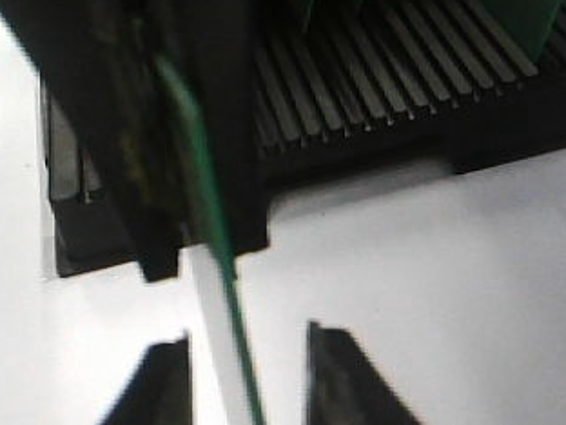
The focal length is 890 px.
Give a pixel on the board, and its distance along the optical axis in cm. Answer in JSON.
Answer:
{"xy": [202, 178], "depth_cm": 10.4}

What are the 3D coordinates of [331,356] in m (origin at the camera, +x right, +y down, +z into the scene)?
(0.005, 0.017, 0.105)

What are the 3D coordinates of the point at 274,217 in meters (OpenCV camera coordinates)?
(-0.004, 0.002, 0.389)

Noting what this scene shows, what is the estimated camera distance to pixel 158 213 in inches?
4.33

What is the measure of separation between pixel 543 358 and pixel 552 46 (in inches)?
5.45

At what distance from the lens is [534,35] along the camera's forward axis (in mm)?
379

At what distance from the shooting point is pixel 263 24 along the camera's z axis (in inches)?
16.96

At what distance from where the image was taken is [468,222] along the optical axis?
374mm

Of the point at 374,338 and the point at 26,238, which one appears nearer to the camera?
the point at 374,338

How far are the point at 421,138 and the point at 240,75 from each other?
0.918 feet

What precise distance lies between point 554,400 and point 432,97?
0.130 m

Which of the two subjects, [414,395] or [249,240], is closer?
[249,240]

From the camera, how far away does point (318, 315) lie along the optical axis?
1.163 ft

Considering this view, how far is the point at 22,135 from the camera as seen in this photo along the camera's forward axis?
1.458 feet

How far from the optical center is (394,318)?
34.9 centimetres

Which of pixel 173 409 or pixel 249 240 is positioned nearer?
pixel 173 409

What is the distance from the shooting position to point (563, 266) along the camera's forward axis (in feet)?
1.167

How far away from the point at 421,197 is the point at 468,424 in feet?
0.340
